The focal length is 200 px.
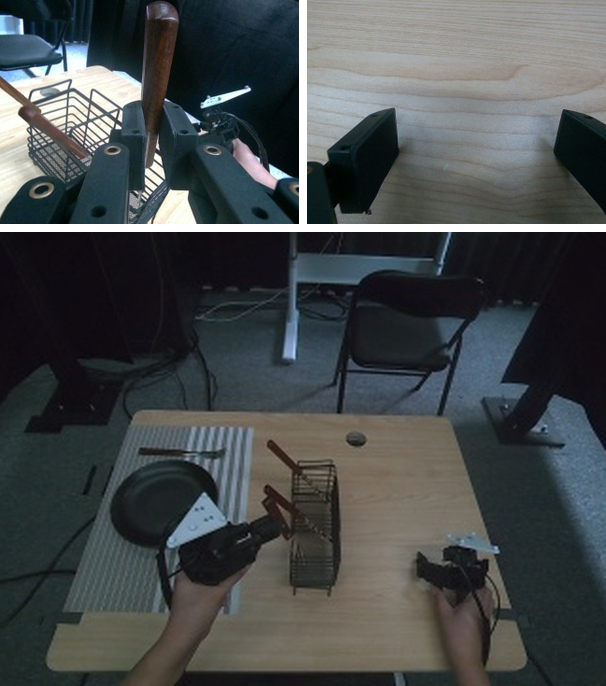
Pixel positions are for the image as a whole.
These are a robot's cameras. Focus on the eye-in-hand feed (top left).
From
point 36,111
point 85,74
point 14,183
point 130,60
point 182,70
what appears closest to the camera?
point 36,111

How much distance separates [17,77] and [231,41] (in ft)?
4.984

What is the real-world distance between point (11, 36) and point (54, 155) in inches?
45.33

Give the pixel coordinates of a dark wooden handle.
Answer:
(158, 65)

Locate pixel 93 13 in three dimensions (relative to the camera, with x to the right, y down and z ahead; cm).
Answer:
(-39.5, -69.8, 140.1)

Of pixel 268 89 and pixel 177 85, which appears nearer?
pixel 268 89

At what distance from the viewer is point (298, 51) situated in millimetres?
967

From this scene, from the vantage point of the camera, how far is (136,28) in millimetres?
1389

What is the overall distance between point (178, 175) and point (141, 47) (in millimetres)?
1419

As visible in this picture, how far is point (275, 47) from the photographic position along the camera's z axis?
1.015 meters

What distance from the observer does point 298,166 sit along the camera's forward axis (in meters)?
1.077

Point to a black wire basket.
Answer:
[60, 99]

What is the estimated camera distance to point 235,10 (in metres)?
1.071

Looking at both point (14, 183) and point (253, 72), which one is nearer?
point (14, 183)

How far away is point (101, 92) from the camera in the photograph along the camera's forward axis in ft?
1.873

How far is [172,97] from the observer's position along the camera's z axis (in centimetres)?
145.1

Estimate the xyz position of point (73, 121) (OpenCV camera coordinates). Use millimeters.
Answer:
(-163, 21, 420)

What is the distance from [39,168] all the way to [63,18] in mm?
932

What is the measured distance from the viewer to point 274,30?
998mm
